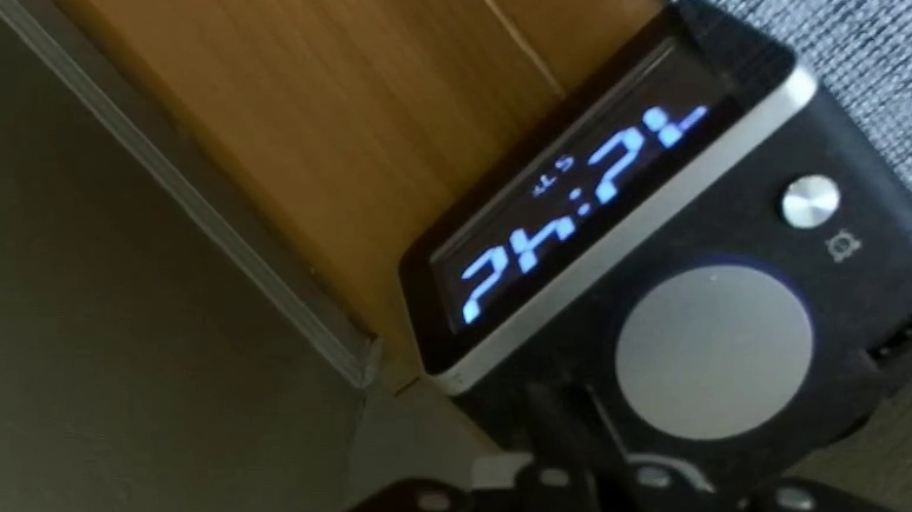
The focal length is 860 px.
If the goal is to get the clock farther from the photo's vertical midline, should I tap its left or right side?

left

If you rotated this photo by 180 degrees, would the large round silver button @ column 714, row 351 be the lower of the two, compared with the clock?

no

